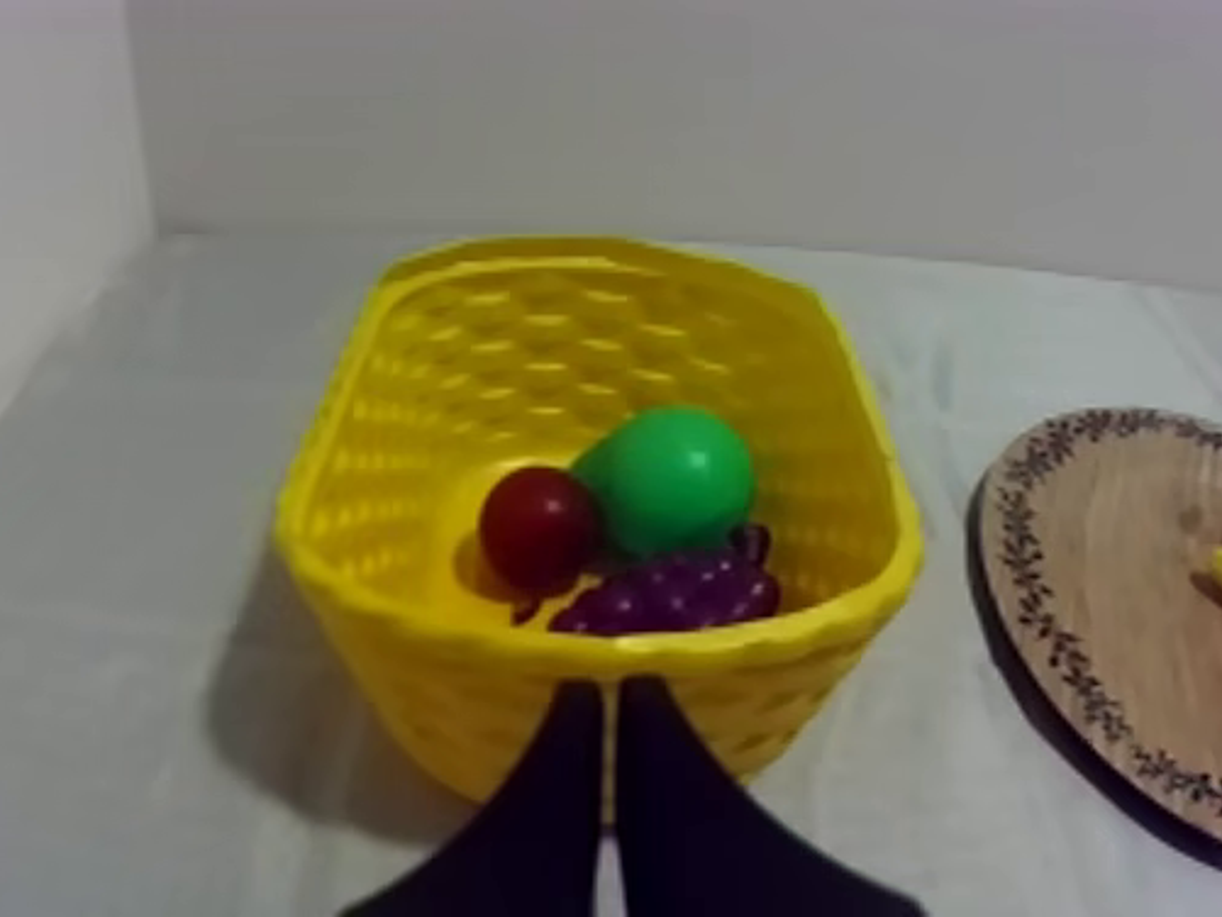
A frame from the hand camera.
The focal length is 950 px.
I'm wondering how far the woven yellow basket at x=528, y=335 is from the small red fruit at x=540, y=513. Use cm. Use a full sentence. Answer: As the crow flies, the small red fruit at x=540, y=513 to the woven yellow basket at x=528, y=335 is 9.8 cm.
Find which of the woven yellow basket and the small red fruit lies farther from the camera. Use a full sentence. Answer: Checking the woven yellow basket against the small red fruit, the farther from the camera turns out to be the woven yellow basket.
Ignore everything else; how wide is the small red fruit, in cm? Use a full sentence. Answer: The width across the small red fruit works out to 4.6 cm.
